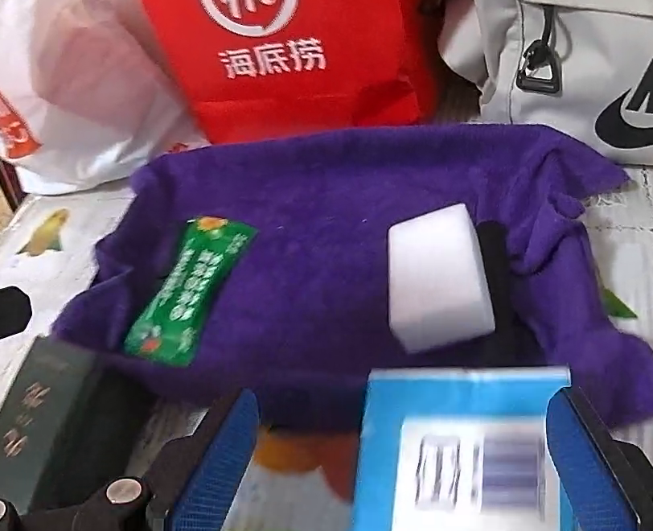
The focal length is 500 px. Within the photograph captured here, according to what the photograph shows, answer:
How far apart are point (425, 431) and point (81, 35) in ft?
1.417

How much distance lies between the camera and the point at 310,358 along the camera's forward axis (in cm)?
29.2

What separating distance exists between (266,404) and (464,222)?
0.150 meters

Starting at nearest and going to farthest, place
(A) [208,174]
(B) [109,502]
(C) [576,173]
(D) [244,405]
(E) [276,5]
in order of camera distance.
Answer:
(B) [109,502] → (D) [244,405] → (C) [576,173] → (E) [276,5] → (A) [208,174]

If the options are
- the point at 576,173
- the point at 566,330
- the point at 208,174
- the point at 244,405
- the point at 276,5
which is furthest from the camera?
the point at 208,174

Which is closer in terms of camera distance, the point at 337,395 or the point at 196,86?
the point at 337,395

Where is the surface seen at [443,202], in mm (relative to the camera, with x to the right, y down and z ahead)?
(83, -45, 345)

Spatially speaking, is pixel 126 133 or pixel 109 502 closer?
pixel 109 502

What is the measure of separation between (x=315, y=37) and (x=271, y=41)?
0.129 ft

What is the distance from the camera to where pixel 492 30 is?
31.9 centimetres

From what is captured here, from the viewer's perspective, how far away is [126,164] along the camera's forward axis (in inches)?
18.14

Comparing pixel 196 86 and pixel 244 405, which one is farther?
pixel 196 86

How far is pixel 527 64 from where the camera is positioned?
12.15 inches

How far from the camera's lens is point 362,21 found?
0.329m

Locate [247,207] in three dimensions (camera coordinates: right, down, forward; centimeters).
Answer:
(-6.5, -4.6, 39.9)

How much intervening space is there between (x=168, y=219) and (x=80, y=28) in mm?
203

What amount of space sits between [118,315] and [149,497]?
297 millimetres

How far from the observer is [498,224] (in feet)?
1.015

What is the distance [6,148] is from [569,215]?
1.748ft

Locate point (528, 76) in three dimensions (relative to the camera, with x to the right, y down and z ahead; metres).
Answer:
(0.141, -0.137, 0.315)

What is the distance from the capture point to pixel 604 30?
0.263m

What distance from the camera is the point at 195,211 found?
414mm

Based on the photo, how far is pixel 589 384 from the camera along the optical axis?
207mm
